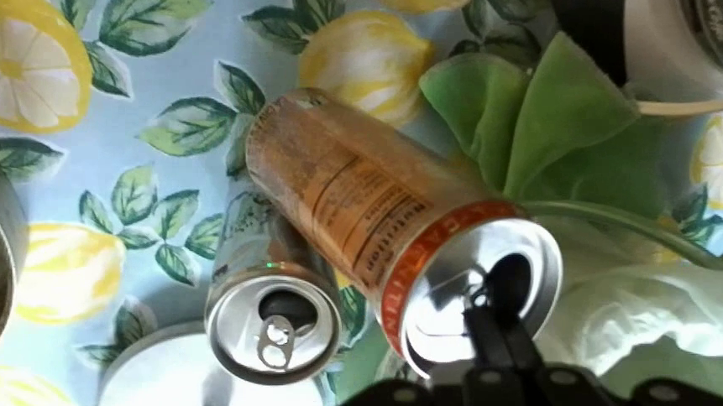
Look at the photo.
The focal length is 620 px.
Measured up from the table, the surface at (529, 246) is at 21.4 centimeters.
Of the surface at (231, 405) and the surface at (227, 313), the surface at (227, 313) is higher.
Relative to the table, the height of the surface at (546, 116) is 4.4 centimeters.
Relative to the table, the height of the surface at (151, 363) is 2.1 centimeters.
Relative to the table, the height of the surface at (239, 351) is 15.2 centimeters.
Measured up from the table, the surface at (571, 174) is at 2.3 centimeters.
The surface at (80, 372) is 0.0 centimeters above the table.
